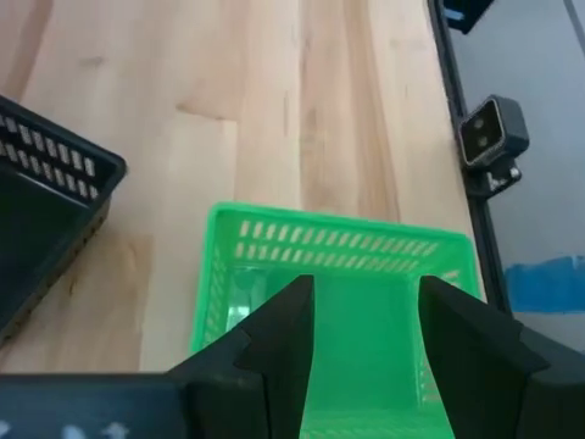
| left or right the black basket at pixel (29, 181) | left |
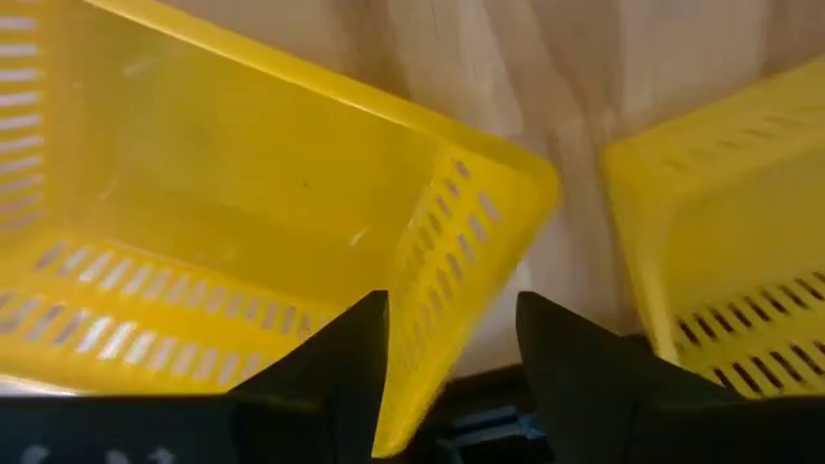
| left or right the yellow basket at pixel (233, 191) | left |
